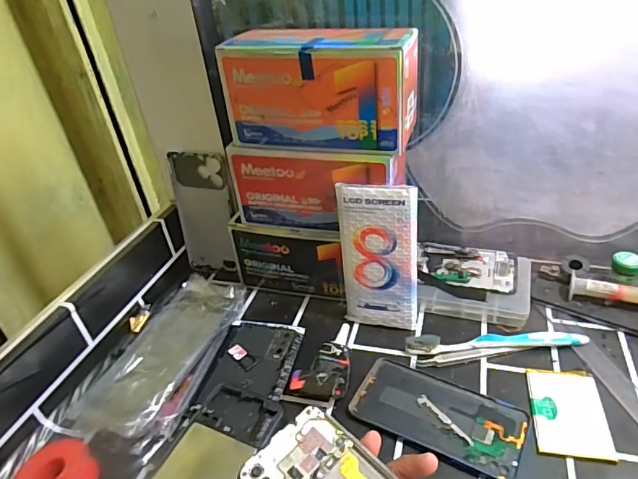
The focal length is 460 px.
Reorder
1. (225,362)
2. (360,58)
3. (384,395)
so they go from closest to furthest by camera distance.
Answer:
(360,58)
(384,395)
(225,362)

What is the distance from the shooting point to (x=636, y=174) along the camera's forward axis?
457mm

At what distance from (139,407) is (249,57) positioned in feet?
1.08

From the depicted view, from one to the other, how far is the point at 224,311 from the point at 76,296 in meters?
0.14

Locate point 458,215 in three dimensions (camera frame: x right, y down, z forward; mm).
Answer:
(173, -29, 552)

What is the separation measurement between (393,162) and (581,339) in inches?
10.51

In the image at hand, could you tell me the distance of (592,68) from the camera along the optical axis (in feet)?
1.39

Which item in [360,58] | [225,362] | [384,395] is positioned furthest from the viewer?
[225,362]

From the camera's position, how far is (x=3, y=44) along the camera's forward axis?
0.81 meters

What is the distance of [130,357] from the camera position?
474 mm

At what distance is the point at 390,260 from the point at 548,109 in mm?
226

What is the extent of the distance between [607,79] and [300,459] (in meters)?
0.43

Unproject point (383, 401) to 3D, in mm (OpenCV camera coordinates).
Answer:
(62, 154, 430)

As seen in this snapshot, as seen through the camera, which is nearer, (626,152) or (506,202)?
(626,152)

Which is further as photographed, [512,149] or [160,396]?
[512,149]

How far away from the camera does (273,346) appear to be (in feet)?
1.61

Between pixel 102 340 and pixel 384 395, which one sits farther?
pixel 102 340

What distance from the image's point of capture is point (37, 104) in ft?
2.85

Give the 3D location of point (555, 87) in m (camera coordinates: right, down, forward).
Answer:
(0.239, -0.153, 0.442)

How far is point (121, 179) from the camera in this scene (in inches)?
36.55

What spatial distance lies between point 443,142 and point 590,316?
0.25 m

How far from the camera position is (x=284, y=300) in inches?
22.16

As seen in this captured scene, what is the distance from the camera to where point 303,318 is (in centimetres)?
53.7
